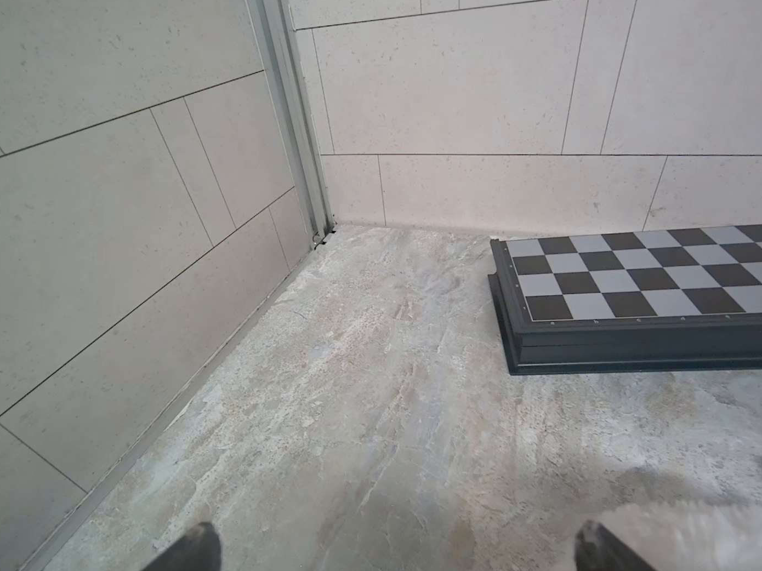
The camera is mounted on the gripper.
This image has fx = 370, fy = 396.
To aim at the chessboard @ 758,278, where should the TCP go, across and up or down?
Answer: 0.269 m right and 0.001 m up
